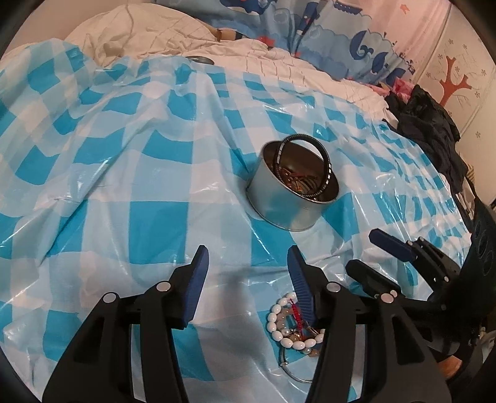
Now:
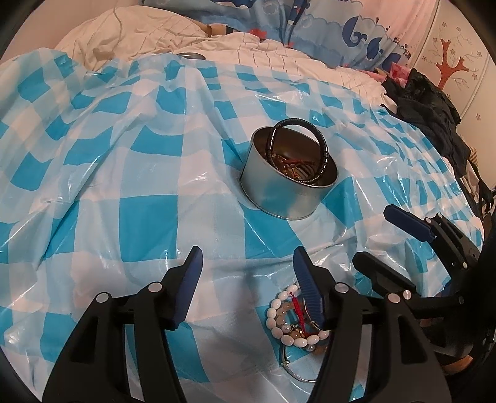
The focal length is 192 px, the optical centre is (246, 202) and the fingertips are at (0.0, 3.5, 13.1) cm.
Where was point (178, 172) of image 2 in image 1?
[189, 180]
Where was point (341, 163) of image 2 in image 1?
[342, 178]
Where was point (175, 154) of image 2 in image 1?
[186, 161]
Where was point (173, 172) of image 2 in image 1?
[183, 179]
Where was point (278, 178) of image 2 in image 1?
[283, 190]
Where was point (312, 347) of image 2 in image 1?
[309, 349]
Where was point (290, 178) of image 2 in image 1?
[294, 192]
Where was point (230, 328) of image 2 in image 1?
[234, 331]
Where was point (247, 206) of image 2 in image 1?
[252, 216]
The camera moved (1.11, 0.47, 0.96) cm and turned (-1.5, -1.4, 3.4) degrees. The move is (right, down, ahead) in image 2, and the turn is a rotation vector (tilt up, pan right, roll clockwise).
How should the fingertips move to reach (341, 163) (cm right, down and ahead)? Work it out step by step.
Match in image 1: (342, 178)
Lens distortion: too large to triangulate
Depth ≈ 23.8 cm
Right of the camera ≈ 13.1 cm
Down from the camera ≈ -5.4 cm
From the fingertips = (right, down, depth) − fingertips = (13.1, -5.4, 23.8) − (0.0, 3.5, 13.1) = (13.1, -8.9, 10.7) cm
Would closing now pinch that exact spot? no
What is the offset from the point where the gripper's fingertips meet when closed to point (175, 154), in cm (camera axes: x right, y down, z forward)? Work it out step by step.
Match in image 1: (186, 161)
Lens distortion: too large to triangulate
Depth ≈ 18.6 cm
Right of the camera ≈ -7.4 cm
Down from the camera ≈ -5.0 cm
From the fingertips = (right, down, depth) − fingertips = (-7.4, -5.0, 18.6) − (0.0, 3.5, 13.1) = (-7.4, -8.5, 5.5) cm
Would closing now pinch that exact spot? no
